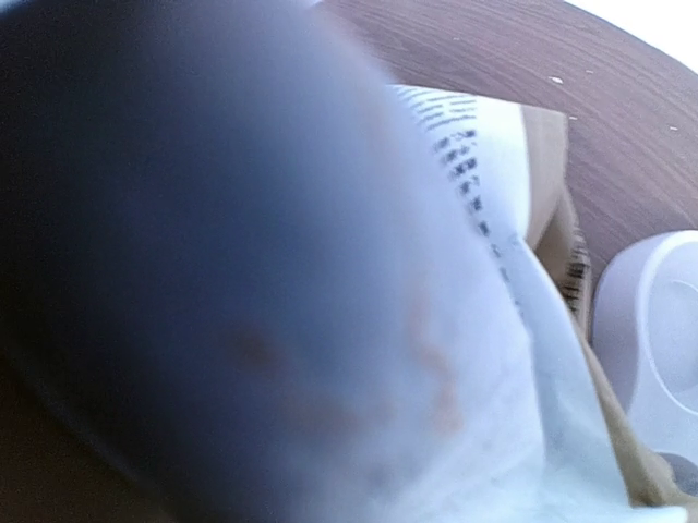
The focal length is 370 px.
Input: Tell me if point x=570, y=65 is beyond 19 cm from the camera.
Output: yep
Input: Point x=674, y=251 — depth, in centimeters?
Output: It's roughly 19.7 cm from the lens.
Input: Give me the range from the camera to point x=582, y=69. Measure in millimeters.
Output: Around 318 mm.
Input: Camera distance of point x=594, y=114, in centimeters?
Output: 29.5 cm, roughly.
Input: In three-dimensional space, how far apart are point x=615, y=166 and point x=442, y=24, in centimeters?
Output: Around 26.7 cm, point to point.
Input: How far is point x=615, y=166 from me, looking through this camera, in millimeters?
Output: Around 273 mm.
